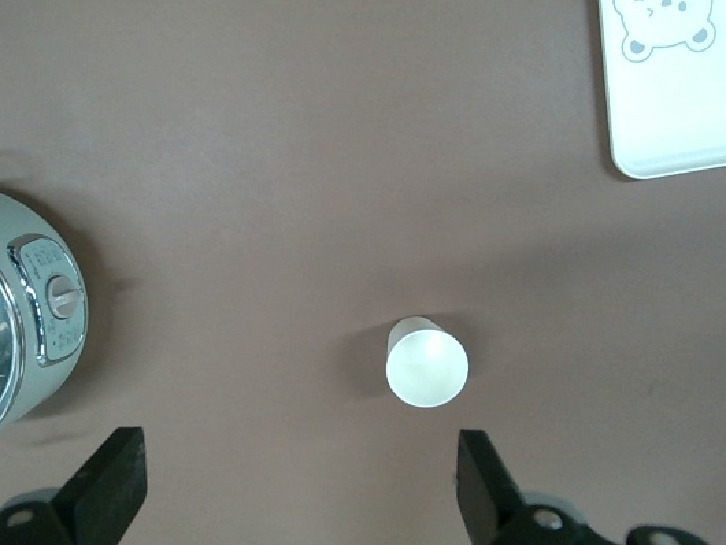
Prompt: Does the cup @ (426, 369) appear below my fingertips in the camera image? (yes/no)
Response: No.

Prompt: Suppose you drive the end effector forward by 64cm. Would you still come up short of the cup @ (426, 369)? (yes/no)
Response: No.

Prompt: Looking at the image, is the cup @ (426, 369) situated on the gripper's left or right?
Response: Right.

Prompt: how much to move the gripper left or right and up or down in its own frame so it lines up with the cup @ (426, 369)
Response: Right: 9.5cm, then down: 7.0cm.

